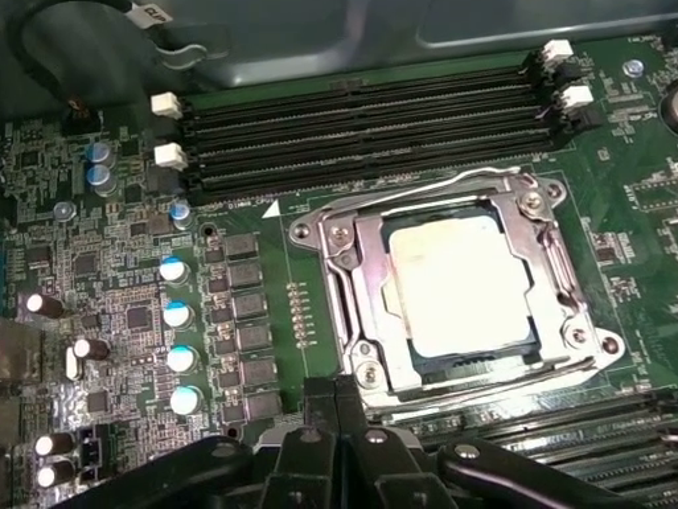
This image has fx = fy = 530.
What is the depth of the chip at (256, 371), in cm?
16.6
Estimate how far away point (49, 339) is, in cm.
17.0
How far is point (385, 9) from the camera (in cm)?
18.3
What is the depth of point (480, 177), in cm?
19.0
